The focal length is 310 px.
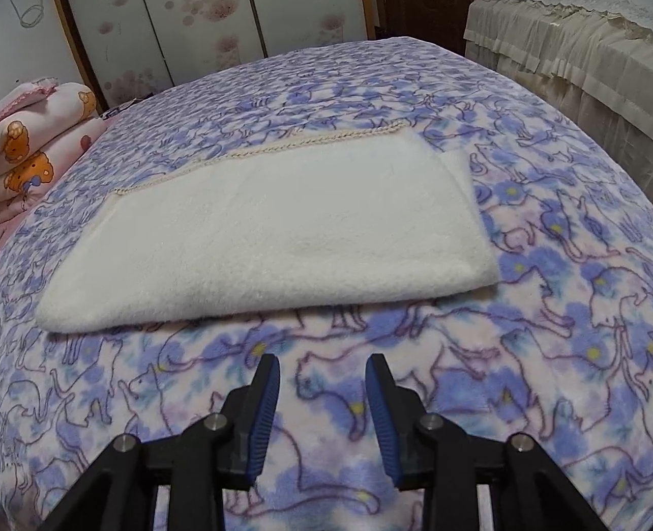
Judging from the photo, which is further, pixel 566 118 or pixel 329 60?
pixel 329 60

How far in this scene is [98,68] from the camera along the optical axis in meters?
1.525

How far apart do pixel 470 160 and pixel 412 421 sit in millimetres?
400

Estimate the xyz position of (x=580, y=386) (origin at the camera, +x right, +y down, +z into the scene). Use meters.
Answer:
(0.207, 0.095, 0.176)

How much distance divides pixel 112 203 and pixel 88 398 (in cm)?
35.9

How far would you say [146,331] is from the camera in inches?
11.08

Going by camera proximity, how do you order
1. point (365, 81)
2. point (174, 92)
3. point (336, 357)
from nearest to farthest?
point (336, 357)
point (365, 81)
point (174, 92)

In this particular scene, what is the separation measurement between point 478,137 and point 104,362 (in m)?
0.576

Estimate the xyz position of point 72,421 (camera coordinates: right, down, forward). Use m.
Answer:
(-0.271, 0.162, 0.218)

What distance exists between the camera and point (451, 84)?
592 mm

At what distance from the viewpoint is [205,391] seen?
23.0cm

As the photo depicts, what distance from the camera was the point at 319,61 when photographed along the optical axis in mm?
981

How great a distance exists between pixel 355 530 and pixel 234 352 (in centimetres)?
17.2

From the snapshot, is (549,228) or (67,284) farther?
(67,284)

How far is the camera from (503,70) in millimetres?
1098

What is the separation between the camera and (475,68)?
67.3 cm

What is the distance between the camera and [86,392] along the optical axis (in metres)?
0.241

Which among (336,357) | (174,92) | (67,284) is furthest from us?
(174,92)

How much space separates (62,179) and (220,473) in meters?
1.088

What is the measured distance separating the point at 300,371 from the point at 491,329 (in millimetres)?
160

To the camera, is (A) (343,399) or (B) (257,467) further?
(A) (343,399)

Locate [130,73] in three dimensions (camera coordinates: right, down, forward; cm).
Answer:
(-142.8, -144.2, 163.7)

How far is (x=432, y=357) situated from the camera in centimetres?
21.9
